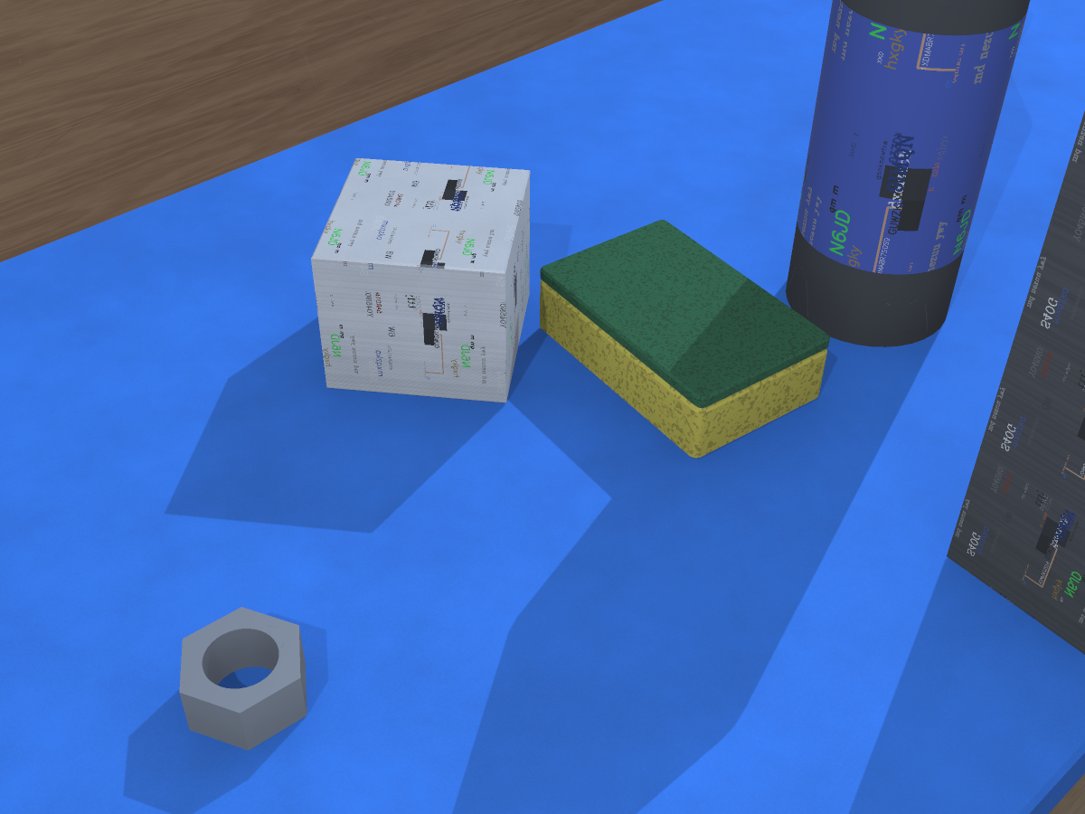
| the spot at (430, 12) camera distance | 977 millimetres |
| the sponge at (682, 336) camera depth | 543 millimetres |
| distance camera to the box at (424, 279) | 524 millimetres |
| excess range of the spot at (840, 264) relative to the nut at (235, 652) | 129 millimetres |
